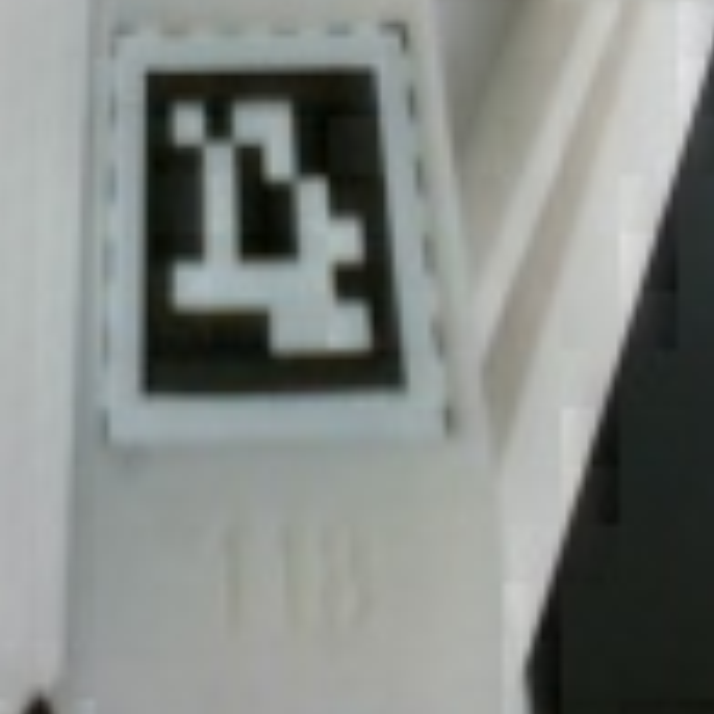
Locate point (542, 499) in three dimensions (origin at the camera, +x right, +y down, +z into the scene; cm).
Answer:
(4.0, 1.7, 26.2)

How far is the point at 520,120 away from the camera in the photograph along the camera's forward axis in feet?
0.899

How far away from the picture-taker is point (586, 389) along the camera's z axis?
0.870ft

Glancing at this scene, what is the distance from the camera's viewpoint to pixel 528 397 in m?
0.259

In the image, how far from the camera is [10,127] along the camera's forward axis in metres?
0.224

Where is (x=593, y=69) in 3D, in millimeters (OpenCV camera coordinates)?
(54, -37, 269)

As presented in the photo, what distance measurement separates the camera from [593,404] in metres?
0.266

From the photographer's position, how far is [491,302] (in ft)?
0.875

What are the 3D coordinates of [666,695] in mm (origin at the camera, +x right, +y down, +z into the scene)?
(82, 50, 324)

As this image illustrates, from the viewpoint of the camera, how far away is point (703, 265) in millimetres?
319

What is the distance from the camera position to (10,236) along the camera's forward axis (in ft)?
0.741

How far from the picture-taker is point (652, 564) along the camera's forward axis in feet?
1.043
